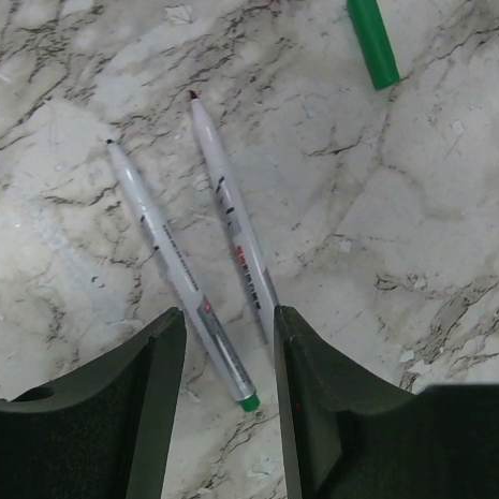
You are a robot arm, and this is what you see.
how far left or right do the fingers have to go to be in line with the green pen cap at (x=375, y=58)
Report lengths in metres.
Right: 0.064 metres
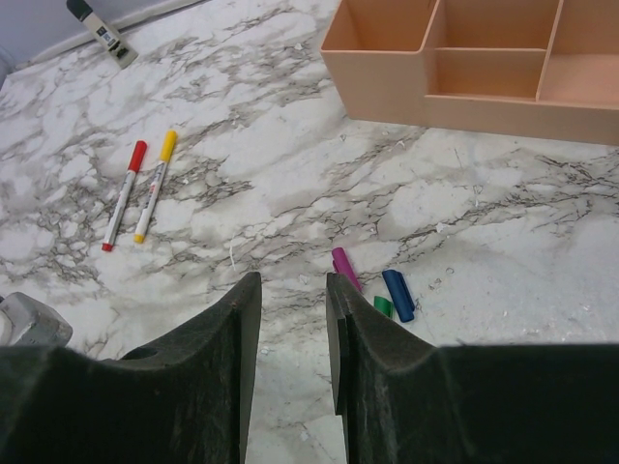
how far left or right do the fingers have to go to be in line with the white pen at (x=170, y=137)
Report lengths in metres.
Left: 0.156 metres
